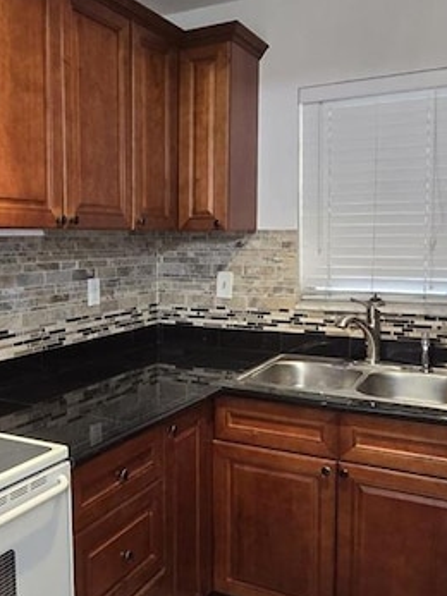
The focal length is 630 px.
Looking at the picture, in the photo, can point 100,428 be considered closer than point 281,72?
Yes

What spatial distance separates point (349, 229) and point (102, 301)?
1.10 m

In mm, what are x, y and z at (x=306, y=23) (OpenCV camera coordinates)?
(343, -1176, 2699)

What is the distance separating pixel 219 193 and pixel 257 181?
31 centimetres

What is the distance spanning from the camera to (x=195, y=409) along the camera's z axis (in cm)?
217

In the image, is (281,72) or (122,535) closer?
(122,535)

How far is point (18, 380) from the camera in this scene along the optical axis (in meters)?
2.20

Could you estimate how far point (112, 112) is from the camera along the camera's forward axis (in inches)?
88.0

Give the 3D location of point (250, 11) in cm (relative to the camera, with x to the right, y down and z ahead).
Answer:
(11, -129, 281)

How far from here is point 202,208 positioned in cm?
263

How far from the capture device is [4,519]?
4.15 ft

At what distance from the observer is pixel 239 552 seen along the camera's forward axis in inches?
91.4

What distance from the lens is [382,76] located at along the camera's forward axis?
2.59 m

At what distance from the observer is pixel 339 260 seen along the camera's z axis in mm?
2725

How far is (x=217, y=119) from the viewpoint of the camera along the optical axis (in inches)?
102

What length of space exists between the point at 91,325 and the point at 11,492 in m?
1.35

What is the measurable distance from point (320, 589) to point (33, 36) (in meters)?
2.05

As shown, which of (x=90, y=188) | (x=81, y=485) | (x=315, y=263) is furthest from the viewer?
(x=315, y=263)

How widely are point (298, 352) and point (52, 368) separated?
1045mm

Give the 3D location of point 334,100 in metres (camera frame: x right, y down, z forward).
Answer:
(0.46, -0.84, 2.69)

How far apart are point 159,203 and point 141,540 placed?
1288 millimetres

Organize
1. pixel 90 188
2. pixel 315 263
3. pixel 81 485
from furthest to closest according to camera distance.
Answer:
pixel 315 263 > pixel 90 188 > pixel 81 485

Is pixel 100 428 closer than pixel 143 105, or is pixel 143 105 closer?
pixel 100 428
